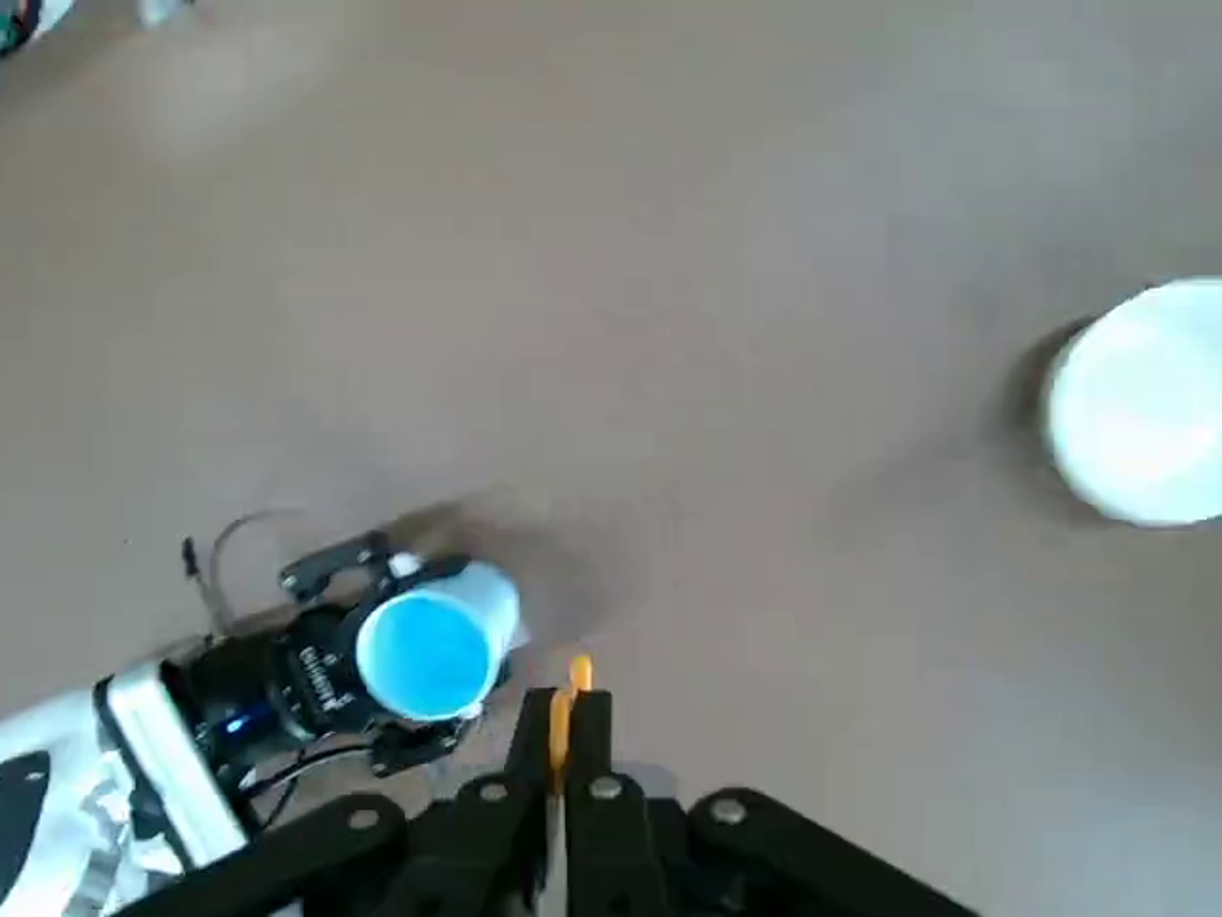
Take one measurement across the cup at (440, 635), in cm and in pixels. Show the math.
Real size ~ 7.4 cm
Endpoints: (418, 587), (475, 712)
Size in pixels = sqrt((475 - 418)**2 + (712 - 587)**2) = 137 px
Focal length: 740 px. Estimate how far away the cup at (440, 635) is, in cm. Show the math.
Distance = focal length * real size / size in pixels = 740 * 7.4 / 137 = 40.0 cm
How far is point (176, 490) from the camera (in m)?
0.500
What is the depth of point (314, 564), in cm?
42.3
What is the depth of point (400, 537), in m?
0.484
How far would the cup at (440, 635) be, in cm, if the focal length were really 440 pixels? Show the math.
Distance = focal length * real size / size in pixels = 440 * 7.4 / 137 = 23.8 cm
